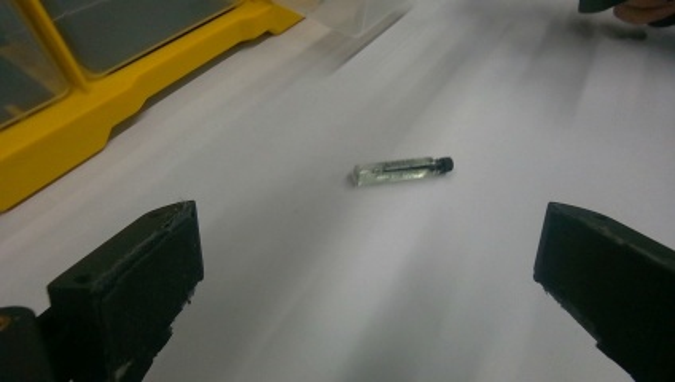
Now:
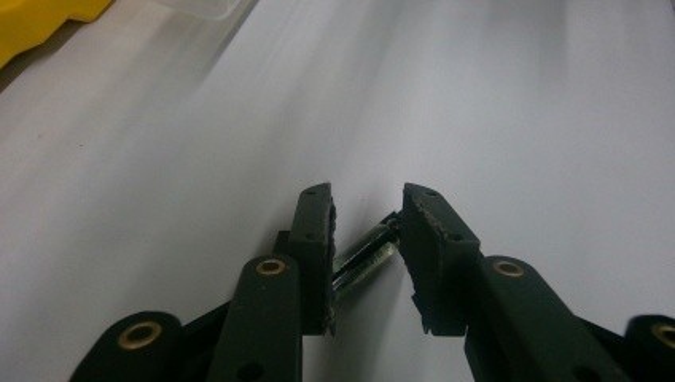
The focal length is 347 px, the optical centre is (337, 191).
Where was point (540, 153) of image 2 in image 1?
[549, 153]
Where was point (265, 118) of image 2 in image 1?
[366, 98]
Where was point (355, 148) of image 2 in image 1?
[419, 123]
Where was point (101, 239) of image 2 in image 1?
[264, 133]
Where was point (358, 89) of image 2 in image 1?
[428, 94]
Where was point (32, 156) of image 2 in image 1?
[236, 90]
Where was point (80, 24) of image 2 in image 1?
[270, 35]
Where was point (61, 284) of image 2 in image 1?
[241, 148]
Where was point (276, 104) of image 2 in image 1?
[374, 92]
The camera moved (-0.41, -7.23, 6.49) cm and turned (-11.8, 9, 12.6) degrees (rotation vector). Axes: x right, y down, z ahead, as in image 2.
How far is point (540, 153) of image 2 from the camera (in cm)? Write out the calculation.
In image 1: (549, 153)
Lens distortion: small
Corrected for the turn = (549, 153) rotated by (11.8, -9, -12.6) degrees = (469, 45)
Parallax in y = 45 - 153 = -108 px
Pixels from centre = 45 - 191 = -146 px
Depth = (focal length * move down - pixels from centre * move ahead) / parallax = (347 * (-7.23) - (-146) * 6.49) / (-108) = (-2508.81 - (-947.54)) / (-108) = -1561.27 / (-108) = 14.5 cm
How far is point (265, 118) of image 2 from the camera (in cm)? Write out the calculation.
In image 1: (366, 98)
Lens distortion: small
Corrected for the turn = (366, 98) rotated by (11.8, -9, -12.6) degrees = (281, 17)
Parallax in y = 17 - 118 = -101 px
Pixels from centre = 17 - 191 = -174 px
Depth = (focal length * move down - pixels from centre * move ahead) / parallax = (347 * (-7.23) - (-174) * 6.49) / (-101) = (-2508.81 - (-1129.26)) / (-101) = -1379.55 / (-101) = 13.7 cm
